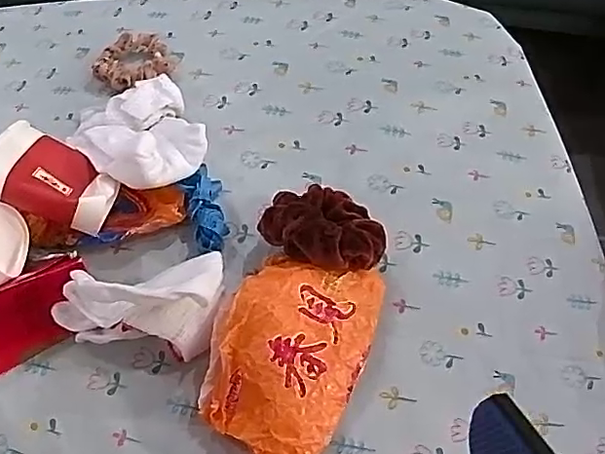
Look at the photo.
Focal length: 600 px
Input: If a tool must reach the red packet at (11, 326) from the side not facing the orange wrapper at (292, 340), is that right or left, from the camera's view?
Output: Left.
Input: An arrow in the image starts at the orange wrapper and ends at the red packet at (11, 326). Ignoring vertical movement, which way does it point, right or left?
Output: Left.
